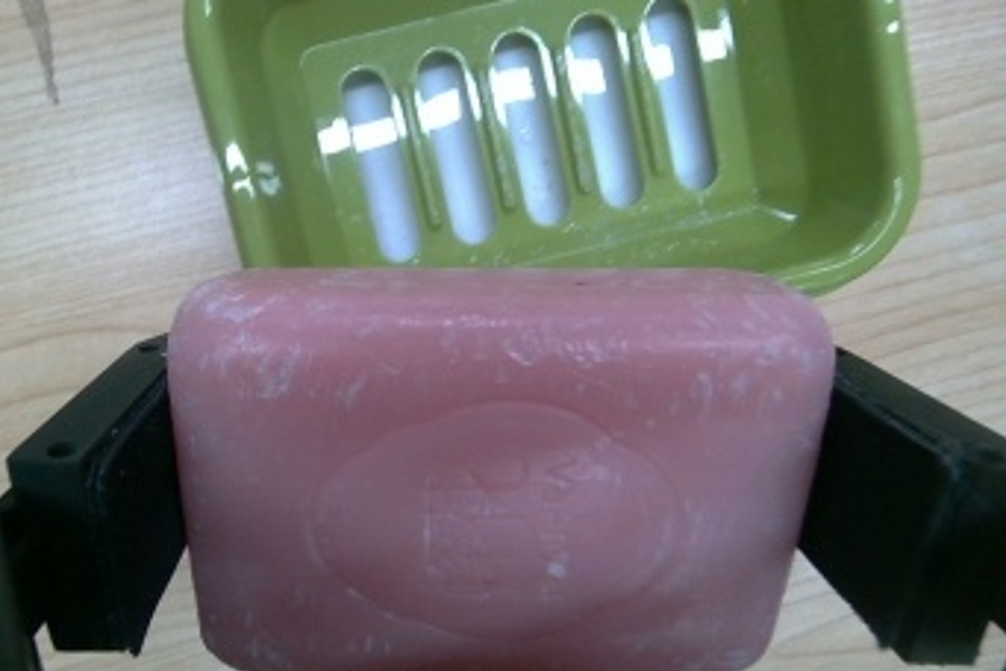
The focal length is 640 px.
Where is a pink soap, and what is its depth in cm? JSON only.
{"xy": [501, 448], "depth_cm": 7.4}
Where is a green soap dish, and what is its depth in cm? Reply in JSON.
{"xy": [448, 133], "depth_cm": 14.5}
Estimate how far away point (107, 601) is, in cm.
6.9
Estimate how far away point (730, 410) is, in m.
0.07
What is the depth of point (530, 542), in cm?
7.7
